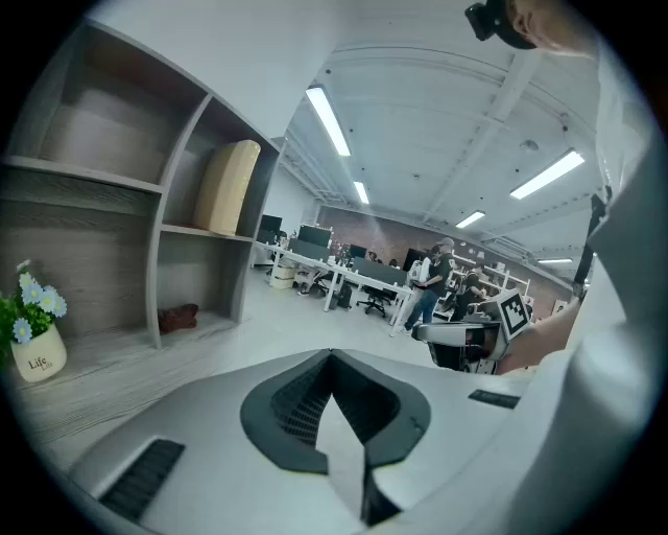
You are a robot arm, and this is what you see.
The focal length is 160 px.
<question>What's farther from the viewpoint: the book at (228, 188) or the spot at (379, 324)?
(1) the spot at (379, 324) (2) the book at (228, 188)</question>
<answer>1</answer>
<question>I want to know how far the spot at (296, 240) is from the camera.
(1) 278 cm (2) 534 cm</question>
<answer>1</answer>
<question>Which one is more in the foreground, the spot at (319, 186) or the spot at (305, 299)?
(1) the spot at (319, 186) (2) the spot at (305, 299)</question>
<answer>2</answer>
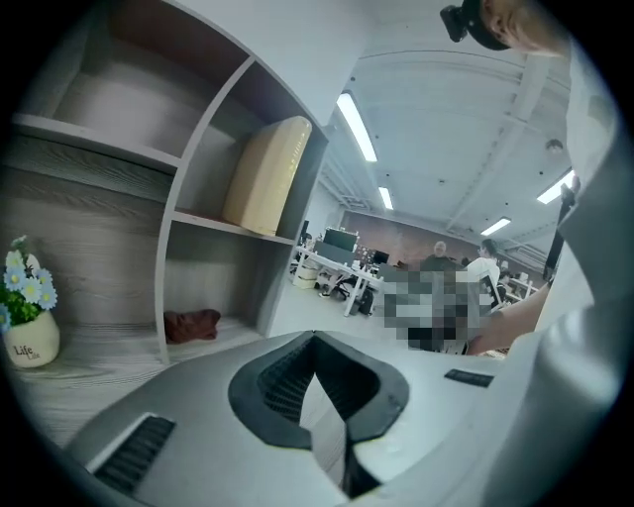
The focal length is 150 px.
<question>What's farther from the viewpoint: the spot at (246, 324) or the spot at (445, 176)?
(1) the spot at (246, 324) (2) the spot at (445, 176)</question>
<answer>2</answer>
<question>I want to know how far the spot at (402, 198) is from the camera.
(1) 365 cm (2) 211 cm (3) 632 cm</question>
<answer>1</answer>
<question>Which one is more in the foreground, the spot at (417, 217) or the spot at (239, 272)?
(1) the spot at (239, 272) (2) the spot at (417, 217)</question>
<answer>1</answer>
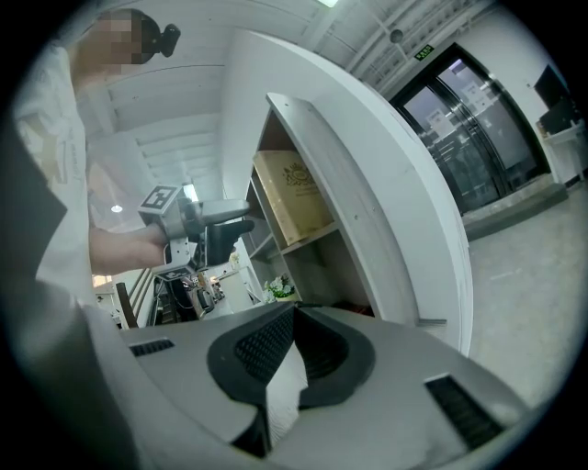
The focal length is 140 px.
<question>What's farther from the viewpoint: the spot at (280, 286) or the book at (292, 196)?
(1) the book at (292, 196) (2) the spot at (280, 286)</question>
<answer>2</answer>
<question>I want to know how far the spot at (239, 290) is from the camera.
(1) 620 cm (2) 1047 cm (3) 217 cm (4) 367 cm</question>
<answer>3</answer>
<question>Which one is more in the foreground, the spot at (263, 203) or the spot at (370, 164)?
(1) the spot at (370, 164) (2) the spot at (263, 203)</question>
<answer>1</answer>
